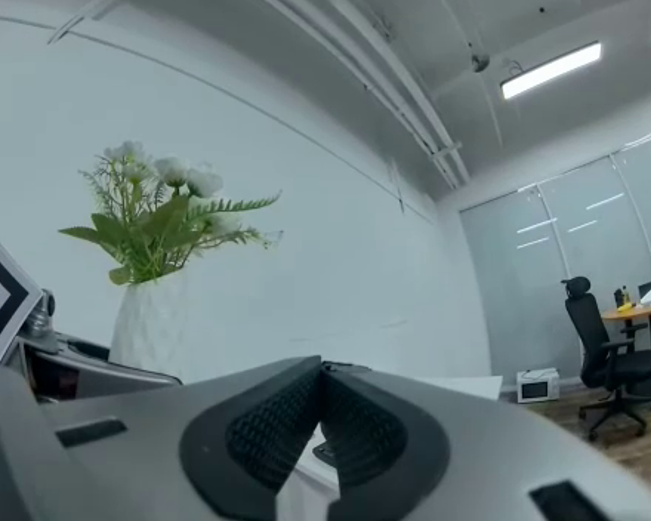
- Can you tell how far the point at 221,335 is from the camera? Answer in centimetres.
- around 69 cm
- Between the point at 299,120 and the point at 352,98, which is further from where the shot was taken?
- the point at 352,98
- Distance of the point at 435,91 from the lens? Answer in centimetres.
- around 247 cm
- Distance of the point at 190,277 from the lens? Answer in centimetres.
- around 66 cm
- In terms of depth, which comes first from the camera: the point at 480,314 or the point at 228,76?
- the point at 228,76
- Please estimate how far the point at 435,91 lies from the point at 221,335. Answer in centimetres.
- around 368 cm
